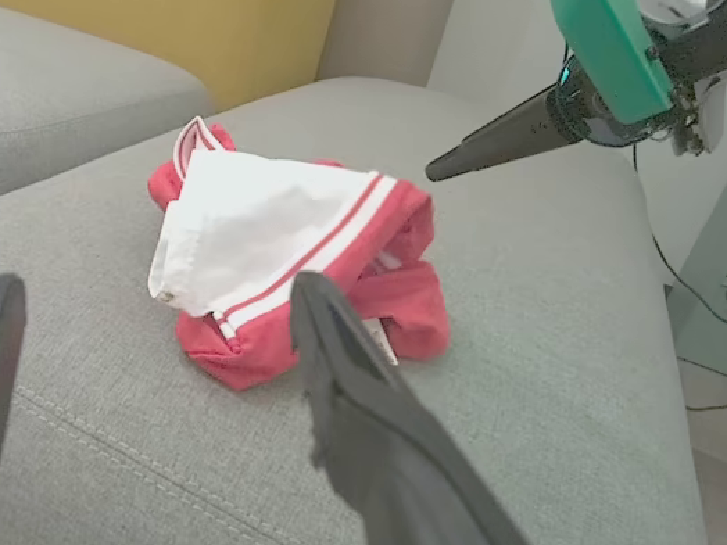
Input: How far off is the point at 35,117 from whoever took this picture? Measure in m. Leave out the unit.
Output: 0.705
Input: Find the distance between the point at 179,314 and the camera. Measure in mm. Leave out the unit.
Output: 411
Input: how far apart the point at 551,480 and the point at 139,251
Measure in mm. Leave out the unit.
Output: 281
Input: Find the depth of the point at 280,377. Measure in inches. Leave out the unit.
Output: 15.4
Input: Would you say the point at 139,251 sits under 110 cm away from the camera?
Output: Yes.
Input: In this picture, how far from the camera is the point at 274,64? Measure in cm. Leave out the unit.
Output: 117.5
